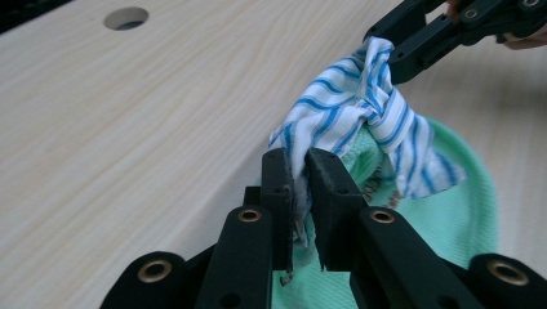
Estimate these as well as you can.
Question: I'd like to know which is nearer the camera: pixel x=161, y=43 or pixel x=333, y=281.
a: pixel x=333, y=281
b: pixel x=161, y=43
Answer: a

Question: Check the photo: how much farther is pixel x=230, y=166 than pixel x=327, y=164?
a: 7.8 cm
b: 11.7 cm
c: 26.3 cm
d: 17.6 cm
Answer: b

Question: Find the depth of pixel x=381, y=12.
a: 53.5 cm
b: 32.8 cm
c: 20.1 cm
Answer: b

Question: Let me know the depth of pixel x=319, y=180.
a: 12.5 cm
b: 8.5 cm
c: 18.4 cm
Answer: b

Question: How far back from the lens is pixel x=256, y=238?
a: 9.9 cm
b: 6.2 cm
c: 15.7 cm
Answer: b

Question: Tell me the distance between pixel x=333, y=281 and pixel x=256, y=238.
a: 12.1 cm
b: 27.4 cm
c: 18.2 cm
d: 8.1 cm
Answer: a

Question: For the log: distance between pixel x=319, y=180 and pixel x=381, y=12?
a: 21.7 cm
b: 14.7 cm
c: 32.1 cm
Answer: c

